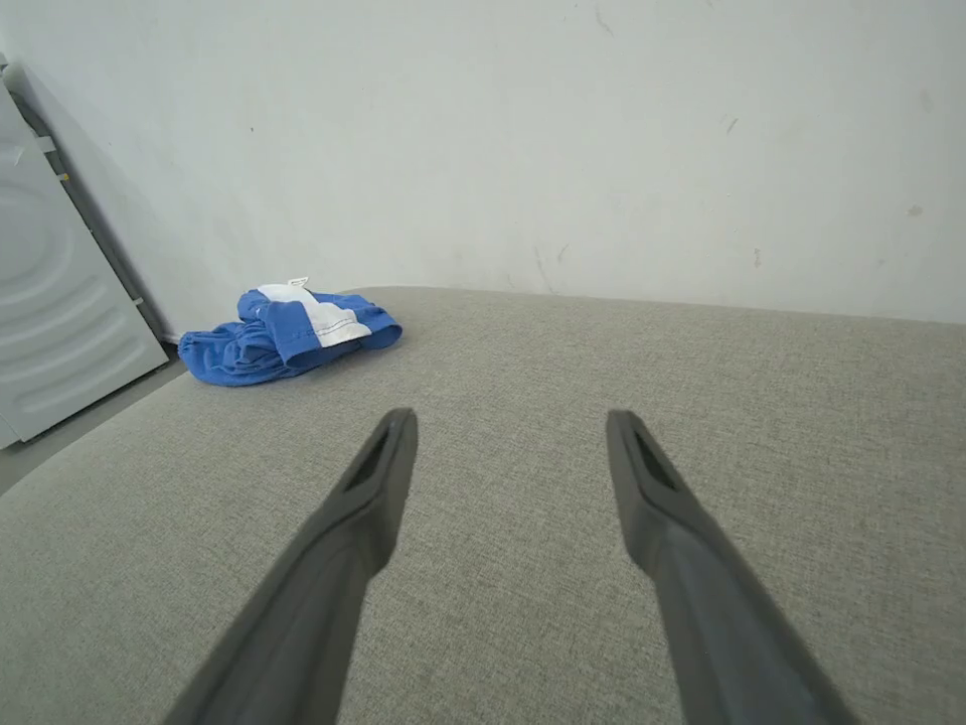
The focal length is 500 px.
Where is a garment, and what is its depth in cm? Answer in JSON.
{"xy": [300, 328], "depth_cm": 39.8}
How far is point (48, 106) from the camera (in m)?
1.262
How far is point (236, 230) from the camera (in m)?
1.045
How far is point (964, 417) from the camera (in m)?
0.239
